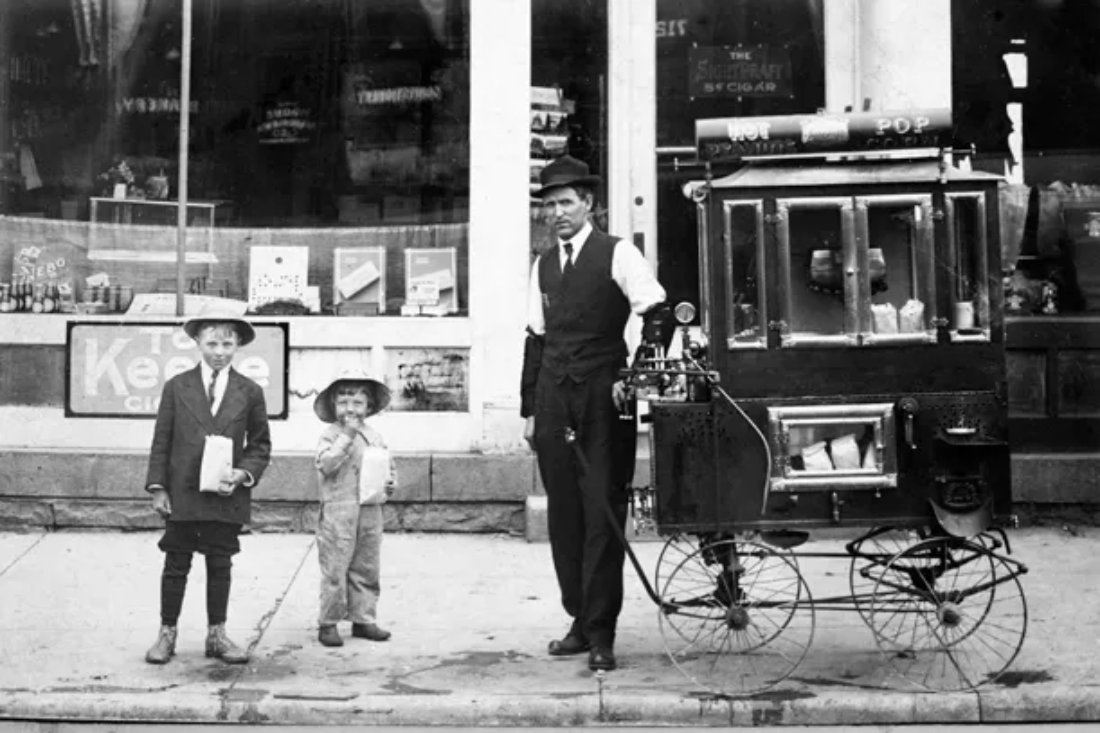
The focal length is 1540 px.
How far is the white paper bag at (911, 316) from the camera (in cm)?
657.4
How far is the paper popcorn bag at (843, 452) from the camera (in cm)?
650.4
